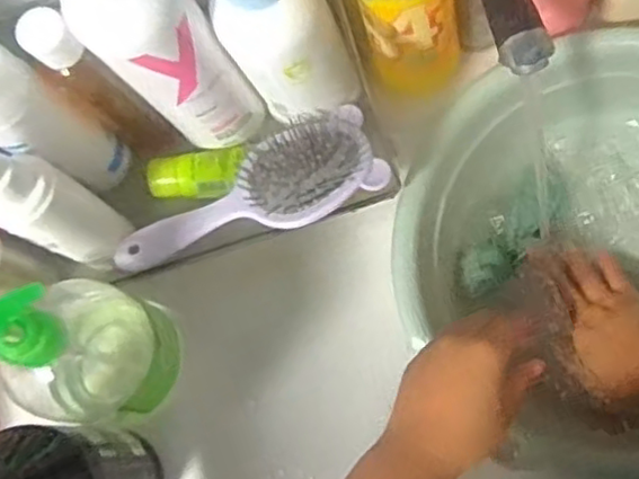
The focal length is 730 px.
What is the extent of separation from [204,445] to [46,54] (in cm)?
26.0

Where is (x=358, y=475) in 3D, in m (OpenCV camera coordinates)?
(0.023, 0.128, 0.400)

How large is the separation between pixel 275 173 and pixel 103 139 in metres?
0.12

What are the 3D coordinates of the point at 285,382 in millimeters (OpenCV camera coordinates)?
(-24, 111, 581)

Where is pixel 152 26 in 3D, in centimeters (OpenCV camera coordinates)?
(-8.4, -11.1, 40.7)

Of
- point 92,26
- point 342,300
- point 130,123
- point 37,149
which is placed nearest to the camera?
point 92,26

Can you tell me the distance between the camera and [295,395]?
0.58 metres

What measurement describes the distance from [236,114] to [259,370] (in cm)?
19.5

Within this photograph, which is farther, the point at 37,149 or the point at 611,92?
the point at 611,92

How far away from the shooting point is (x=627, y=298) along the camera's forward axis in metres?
0.51

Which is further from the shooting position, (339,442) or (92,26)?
(339,442)

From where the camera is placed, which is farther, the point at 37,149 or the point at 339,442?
the point at 339,442

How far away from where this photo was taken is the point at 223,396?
540 mm

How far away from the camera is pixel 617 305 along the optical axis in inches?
19.84

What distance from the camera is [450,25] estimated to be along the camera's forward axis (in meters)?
0.46

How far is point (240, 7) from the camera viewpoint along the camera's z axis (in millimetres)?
421

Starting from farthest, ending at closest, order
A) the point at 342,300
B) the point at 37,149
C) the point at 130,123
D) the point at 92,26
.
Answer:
the point at 342,300
the point at 130,123
the point at 37,149
the point at 92,26

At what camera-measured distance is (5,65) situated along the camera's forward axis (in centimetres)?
43.0

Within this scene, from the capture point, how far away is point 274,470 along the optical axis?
55.0cm

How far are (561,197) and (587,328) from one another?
11.5 cm

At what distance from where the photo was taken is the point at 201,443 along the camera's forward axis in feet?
1.68

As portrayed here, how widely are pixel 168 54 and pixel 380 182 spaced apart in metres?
0.15

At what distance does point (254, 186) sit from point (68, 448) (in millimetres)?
189
